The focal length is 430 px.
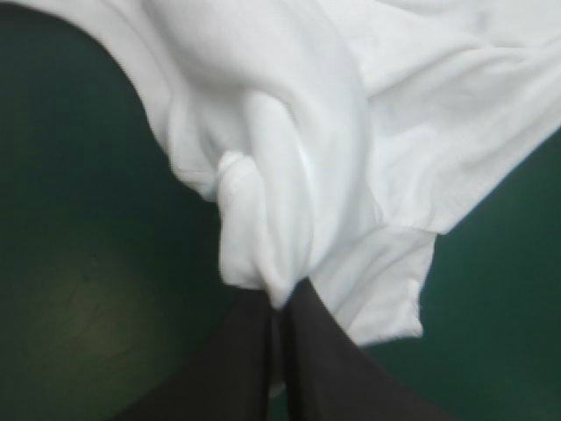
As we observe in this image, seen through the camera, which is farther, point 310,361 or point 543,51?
point 543,51

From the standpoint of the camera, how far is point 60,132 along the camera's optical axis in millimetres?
235

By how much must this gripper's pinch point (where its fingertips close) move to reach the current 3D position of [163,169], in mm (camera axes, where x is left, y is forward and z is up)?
(65, 121, 42)

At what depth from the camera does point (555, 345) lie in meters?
0.28

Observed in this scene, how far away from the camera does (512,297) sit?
0.880 feet

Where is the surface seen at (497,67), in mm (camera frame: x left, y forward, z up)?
(-119, 236, 66)

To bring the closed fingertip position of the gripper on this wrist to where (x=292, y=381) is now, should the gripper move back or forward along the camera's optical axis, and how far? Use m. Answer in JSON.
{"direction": "back", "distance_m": 0.028}

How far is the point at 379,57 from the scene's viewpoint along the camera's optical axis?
22.3 centimetres

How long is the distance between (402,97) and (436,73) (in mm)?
21

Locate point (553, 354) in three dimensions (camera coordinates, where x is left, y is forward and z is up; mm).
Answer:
(-174, 275, -104)

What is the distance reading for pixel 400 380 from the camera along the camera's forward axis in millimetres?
264

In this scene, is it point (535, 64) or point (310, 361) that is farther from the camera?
point (535, 64)

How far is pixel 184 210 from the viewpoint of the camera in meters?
0.24

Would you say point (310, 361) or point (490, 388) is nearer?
point (310, 361)

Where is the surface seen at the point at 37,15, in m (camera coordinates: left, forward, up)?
(0.126, 0.230, 0.091)

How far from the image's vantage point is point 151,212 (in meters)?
0.24

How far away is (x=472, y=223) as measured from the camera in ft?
0.86

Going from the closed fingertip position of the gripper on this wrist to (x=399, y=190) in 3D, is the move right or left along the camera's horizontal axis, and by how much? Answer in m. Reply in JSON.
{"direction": "right", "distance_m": 0.067}

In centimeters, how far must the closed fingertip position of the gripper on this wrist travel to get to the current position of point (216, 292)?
13.7

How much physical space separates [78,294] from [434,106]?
0.734 feet

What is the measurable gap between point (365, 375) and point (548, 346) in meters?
0.27

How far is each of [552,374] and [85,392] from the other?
0.28m

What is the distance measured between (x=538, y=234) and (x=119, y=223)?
24.8cm

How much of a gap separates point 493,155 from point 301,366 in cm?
21.9

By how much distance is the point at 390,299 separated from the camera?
251 millimetres
